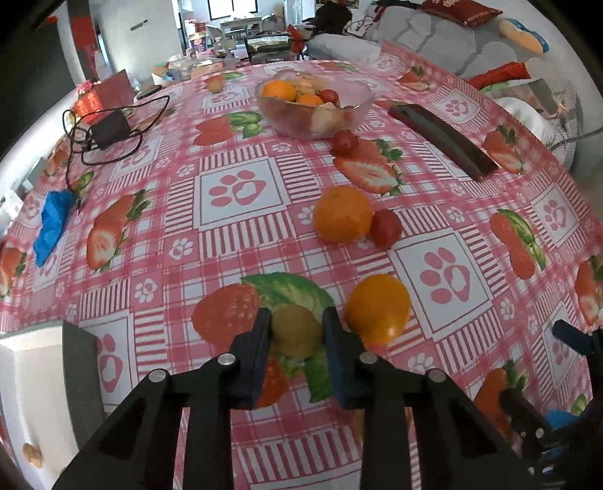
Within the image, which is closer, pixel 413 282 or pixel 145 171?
pixel 413 282

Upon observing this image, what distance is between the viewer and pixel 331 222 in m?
0.13

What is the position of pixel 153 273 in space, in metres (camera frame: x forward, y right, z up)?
(0.143, -0.101, -0.012)

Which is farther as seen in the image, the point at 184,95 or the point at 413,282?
the point at 184,95

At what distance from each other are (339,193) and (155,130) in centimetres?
30.3

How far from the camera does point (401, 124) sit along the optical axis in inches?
9.58

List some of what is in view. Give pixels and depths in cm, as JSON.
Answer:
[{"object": "orange", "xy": [377, 308], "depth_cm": 9.8}, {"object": "husked brownish fruit", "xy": [296, 334], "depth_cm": 10.4}, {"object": "counter", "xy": [234, 227], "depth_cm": 16.1}, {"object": "red fruit", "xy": [385, 227], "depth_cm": 13.7}]

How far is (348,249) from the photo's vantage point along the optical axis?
0.492 ft

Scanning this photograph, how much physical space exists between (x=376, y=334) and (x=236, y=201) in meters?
0.14

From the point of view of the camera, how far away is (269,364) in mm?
115

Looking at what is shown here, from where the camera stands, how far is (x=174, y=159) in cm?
21.0

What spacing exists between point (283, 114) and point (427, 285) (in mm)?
188

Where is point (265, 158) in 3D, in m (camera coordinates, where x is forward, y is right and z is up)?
(0.200, -0.028, 0.091)

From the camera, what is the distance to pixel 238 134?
0.741 ft

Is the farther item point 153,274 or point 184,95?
point 184,95

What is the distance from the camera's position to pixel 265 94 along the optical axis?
0.19 m

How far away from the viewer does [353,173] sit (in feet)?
0.61

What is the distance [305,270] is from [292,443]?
0.337 ft
